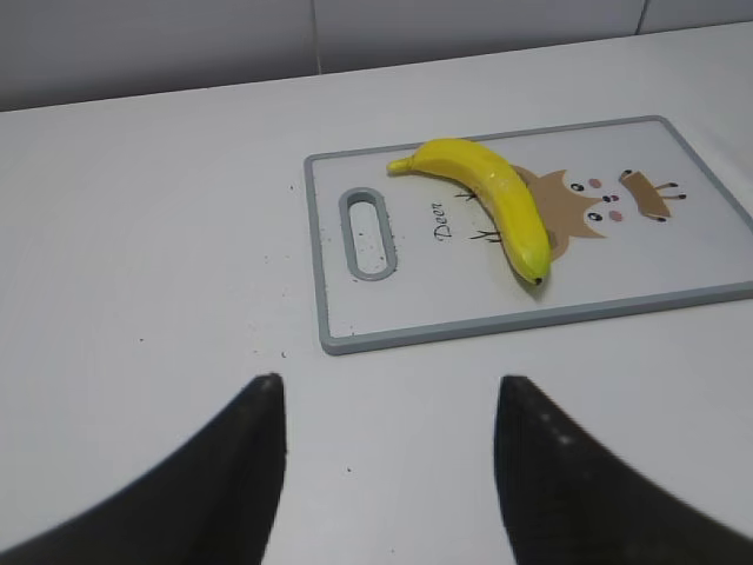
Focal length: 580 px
In this image, how far are the gripper's fingertips from the white cutting board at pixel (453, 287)? -> Approx. 331 mm
Please report the left/right offset of the banana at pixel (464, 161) from the gripper. -> Right: 71 mm
How much more forward travel do the fingers need to be level with the banana? -> Approx. 406 mm
